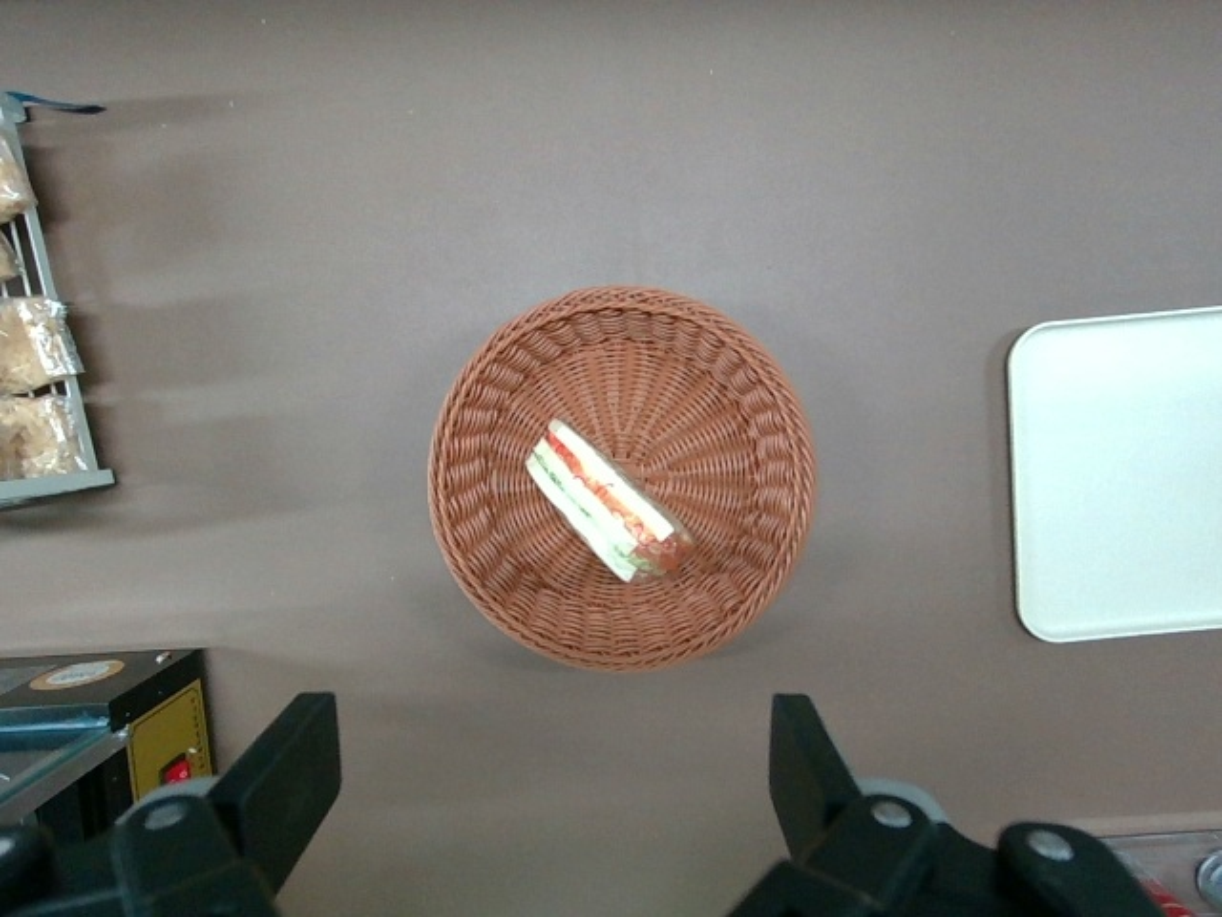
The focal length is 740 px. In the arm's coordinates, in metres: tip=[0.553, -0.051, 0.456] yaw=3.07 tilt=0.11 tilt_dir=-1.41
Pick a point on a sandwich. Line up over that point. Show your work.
Sandwich: at (611, 501)
Going straight down, the gripper lands at: (608, 510)
Gap right in the image: about 0.003 m
Gap up in the image: about 0.006 m
Image right, in the arm's axes = (cos(yaw), sin(yaw)) = (cos(3.07), sin(3.07)) = (-0.997, 0.072)
Image up, in the arm's axes = (-sin(yaw), cos(yaw)) = (-0.072, -0.997)
Move = gap right * image right + gap up * image up = 0.003 * (-0.997, 0.072) + 0.006 * (-0.072, -0.997) = (-0.003, -0.006) m
New position = tip + move = (0.553, -0.051) + (-0.003, -0.006) = (0.550, -0.057) m
Distance to move = sqrt((-0.003)^2 + (-0.006)^2) = 0.007 m
Lined up before moving (within 0.02 m)? 0.007 < 0.02, so yes
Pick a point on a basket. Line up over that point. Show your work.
Basket: at (497, 574)
Going straight down, the gripper lands at: (608, 510)
Gap right in the image: about -0.092 m
Gap up in the image: about -0.058 m
Image right, in the arm's axes = (cos(yaw), sin(yaw)) = (cos(3.07), sin(3.07)) = (-0.997, 0.072)
Image up, in the arm's axes = (-sin(yaw), cos(yaw)) = (-0.072, -0.997)
Move = gap right * image right + gap up * image up = -0.092 * (-0.997, 0.072) + (-0.058) * (-0.072, -0.997) = (0.096, 0.051) m
New position = tip + move = (0.553, -0.051) + (0.096, 0.051) = (0.649, 0.000) m
Distance to move = sqrt(0.096^2 + 0.051^2) = 0.109 m
Lined up before moving (within 0.02 m)? 0.109 >= 0.02, so no
